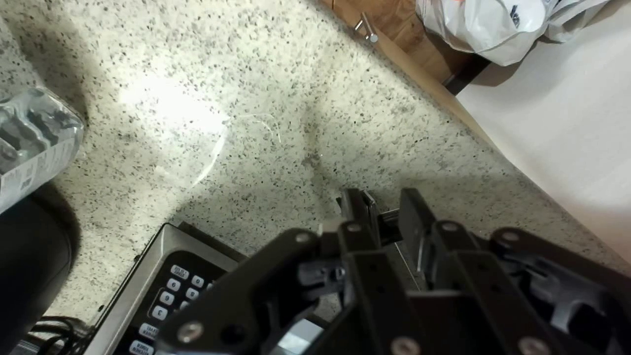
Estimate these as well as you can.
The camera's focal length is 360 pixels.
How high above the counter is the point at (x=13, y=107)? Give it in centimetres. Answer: Its height is 3.5 cm.
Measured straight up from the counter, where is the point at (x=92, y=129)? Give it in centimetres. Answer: It's 0.0 cm up.
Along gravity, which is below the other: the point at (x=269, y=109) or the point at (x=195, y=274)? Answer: It's the point at (x=269, y=109).
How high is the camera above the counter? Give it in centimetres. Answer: The camera is at 31.5 cm.
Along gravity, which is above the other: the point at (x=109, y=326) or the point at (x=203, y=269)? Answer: The point at (x=109, y=326) is higher.
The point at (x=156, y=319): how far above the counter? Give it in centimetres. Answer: It's 13.0 cm up.
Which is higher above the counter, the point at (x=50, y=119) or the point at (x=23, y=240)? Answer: The point at (x=23, y=240) is higher.
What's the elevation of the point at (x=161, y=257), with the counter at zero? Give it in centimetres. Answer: Its height is 7.3 cm.
